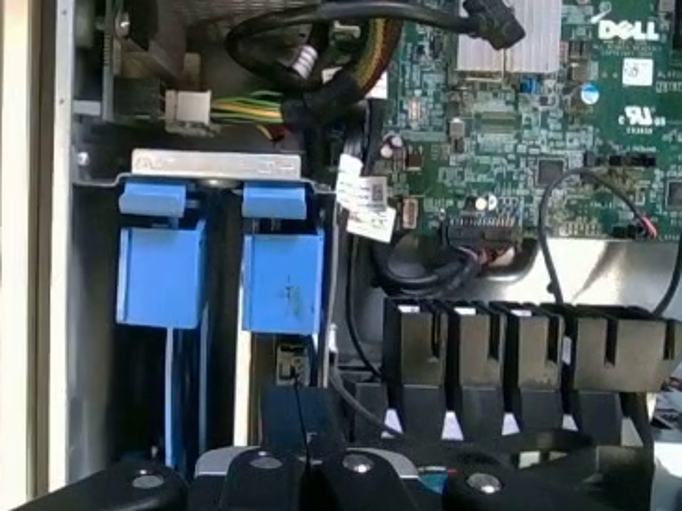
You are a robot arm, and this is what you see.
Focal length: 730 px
* **pixel (530, 190) camera range (millimetres):** 343
* **depth separation the disk at (285, 287) to pixel (21, 36) (millimetres):** 130
* **distance camera to pixel (441, 58) (millimetres):** 330
* **pixel (612, 417) depth (millimetres):** 274
* **pixel (368, 428) range from camera (millimetres):** 260
